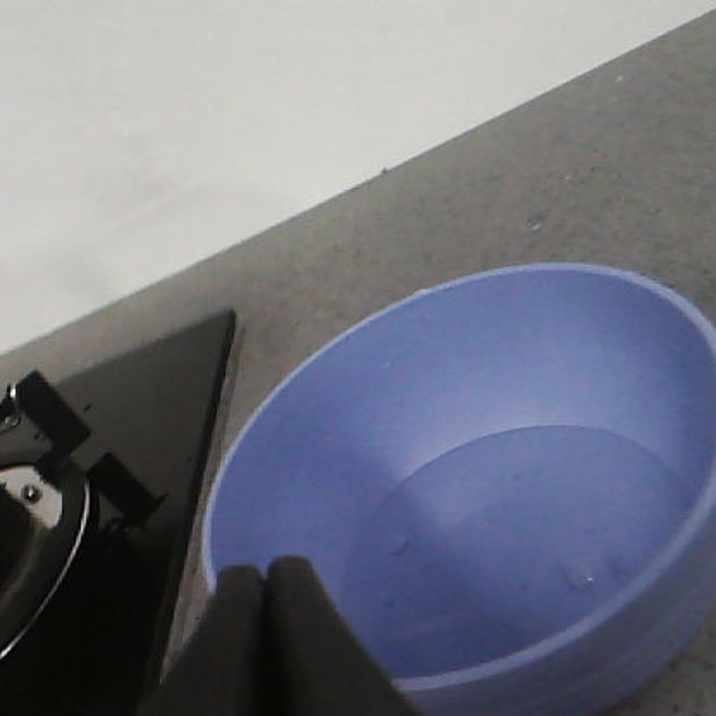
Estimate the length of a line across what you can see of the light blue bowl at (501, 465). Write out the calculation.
True size ≈ 13.7 cm
Edges: (316, 356), (708, 608)
Size in pixels = √((708 - 316)² + (608 - 356)²) = 466 px
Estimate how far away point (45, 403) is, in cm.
44.9
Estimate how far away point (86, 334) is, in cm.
63.0
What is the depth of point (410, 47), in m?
0.52
